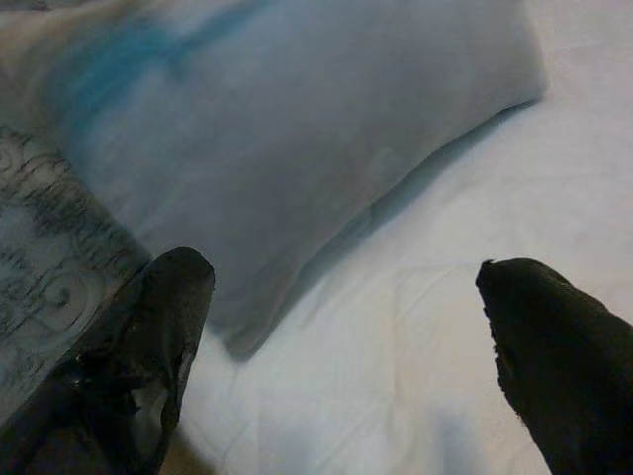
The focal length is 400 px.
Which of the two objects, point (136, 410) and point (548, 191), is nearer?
point (136, 410)

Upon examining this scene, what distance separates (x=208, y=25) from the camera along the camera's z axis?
21.6 cm

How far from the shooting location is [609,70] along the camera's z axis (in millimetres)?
405

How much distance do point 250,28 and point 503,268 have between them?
0.631 ft

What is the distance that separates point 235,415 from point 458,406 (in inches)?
5.32

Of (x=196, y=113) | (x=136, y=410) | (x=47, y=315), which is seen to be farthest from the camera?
(x=47, y=315)

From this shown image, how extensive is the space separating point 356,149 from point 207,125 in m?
0.094

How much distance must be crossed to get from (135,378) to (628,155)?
39.7 cm

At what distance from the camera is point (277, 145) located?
23.2 centimetres

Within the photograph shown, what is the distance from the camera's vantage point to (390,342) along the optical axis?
0.253m

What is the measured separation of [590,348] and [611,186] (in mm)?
309

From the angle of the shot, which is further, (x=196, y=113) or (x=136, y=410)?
(x=196, y=113)

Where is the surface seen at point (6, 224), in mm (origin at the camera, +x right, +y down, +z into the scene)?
(-205, -6, 263)

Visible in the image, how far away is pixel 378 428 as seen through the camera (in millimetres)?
224

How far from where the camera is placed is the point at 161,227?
0.234 meters

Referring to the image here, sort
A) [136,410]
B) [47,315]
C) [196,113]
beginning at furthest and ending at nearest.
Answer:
[47,315] > [196,113] > [136,410]

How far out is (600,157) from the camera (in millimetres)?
328

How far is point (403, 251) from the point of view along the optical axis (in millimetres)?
296

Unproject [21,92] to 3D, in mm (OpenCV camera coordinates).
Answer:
(-177, -85, 238)

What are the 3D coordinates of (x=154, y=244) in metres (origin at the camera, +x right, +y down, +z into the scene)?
(-0.096, 0.007, 0.237)

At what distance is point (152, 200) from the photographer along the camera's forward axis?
0.230 m

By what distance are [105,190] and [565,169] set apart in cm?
34.1

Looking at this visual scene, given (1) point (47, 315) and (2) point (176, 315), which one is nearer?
(2) point (176, 315)
